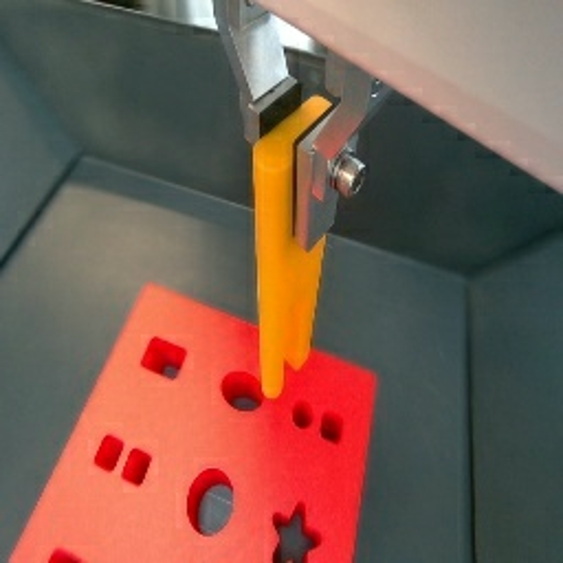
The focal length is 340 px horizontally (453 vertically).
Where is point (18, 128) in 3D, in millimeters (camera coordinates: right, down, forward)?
(-328, -147, 435)

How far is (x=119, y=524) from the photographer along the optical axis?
0.250m

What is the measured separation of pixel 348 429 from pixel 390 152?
0.223m

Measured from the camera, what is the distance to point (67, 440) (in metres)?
0.321

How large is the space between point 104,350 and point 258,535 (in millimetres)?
219

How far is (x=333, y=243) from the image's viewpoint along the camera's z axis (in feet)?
1.417

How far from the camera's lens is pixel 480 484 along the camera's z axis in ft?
0.998

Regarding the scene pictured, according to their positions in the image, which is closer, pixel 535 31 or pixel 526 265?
pixel 535 31

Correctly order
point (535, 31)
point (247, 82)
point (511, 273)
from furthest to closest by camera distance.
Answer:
point (511, 273)
point (247, 82)
point (535, 31)

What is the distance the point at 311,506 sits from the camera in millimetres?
259

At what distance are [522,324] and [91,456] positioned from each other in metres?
0.402

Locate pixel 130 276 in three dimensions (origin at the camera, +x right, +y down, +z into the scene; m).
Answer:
(-0.170, -0.005, 0.402)

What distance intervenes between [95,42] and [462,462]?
0.515 metres

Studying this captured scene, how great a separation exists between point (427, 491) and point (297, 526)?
0.420ft

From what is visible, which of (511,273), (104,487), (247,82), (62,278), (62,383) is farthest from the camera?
(62,278)

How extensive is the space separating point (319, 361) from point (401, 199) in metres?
0.181

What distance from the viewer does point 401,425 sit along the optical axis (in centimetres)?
33.6

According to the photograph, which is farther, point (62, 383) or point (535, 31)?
point (62, 383)

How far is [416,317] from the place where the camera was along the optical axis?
1.276ft

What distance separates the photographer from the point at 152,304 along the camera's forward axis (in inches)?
12.99

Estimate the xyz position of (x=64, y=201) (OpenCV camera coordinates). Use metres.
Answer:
(-0.279, -0.080, 0.451)

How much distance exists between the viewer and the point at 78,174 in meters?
0.472

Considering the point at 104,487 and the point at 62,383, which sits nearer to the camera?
the point at 104,487
